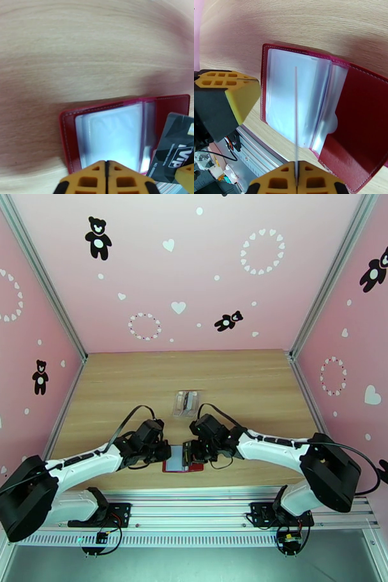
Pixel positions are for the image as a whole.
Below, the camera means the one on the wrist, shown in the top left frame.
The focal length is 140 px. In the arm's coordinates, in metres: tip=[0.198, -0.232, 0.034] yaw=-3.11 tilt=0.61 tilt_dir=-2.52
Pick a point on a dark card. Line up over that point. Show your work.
Dark card: pixel (179, 144)
Going straight down, the gripper lands at: (92, 151)
Error right in the picture ≈ 0.063 m
Error up in the picture ≈ 0.007 m
Picture right, in the arm's axes = (cos(yaw), sin(yaw)) = (cos(-3.11), sin(-3.11)) = (-1.000, -0.032)
Picture up, in the arm's axes = (-sin(yaw), cos(yaw)) = (0.032, -1.000)
Move = error right × picture right + error up × picture up = 0.063 × (-1.000, -0.032) + 0.007 × (0.032, -1.000) = (-0.063, -0.009) m
Target = tip + move = (0.198, -0.232) + (-0.063, -0.009) = (0.135, -0.241) m
Length of the move = √((-0.063)² + (-0.009)²) = 0.064 m
Already lined up (within 0.02 m)? 0.064 ≥ 0.02, so no
